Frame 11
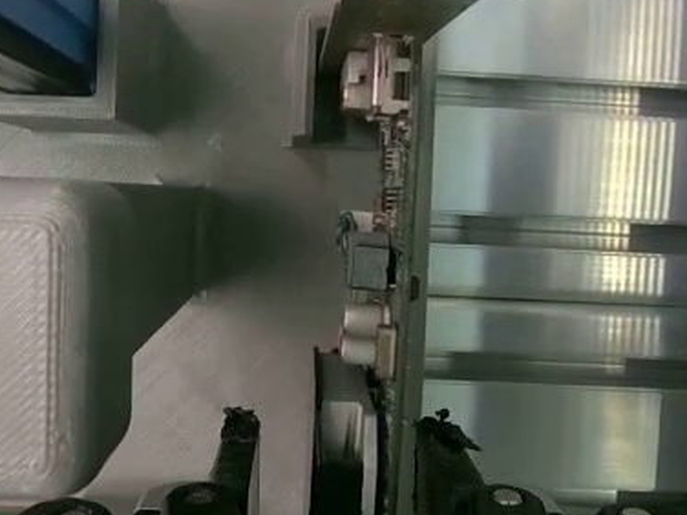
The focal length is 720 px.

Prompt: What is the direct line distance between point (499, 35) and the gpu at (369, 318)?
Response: They're about 0.112 meters apart.

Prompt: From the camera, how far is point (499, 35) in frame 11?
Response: Roughly 0.206 meters.

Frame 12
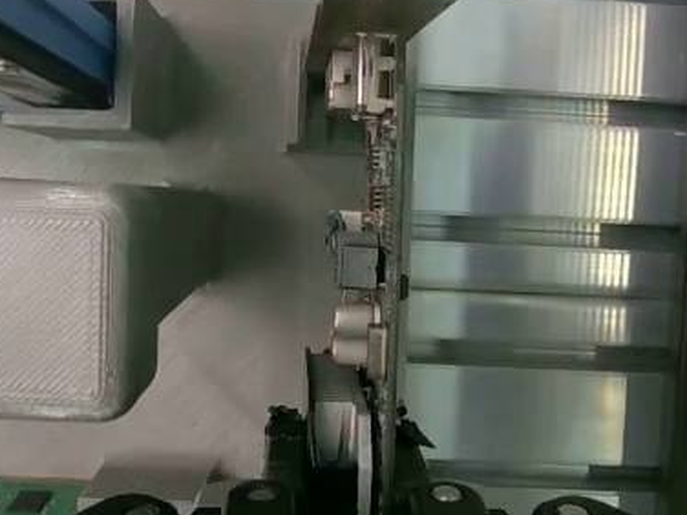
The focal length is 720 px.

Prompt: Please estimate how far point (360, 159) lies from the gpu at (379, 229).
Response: I get 0.082 meters.

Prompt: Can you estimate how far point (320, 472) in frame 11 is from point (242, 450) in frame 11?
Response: roughly 0.015 meters

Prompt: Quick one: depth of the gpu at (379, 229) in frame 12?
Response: The depth is 0.145 meters.

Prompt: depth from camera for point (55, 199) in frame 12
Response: I'd estimate 0.082 meters.

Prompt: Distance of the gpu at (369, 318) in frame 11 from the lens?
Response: The gpu at (369, 318) in frame 11 sits about 0.133 meters away.

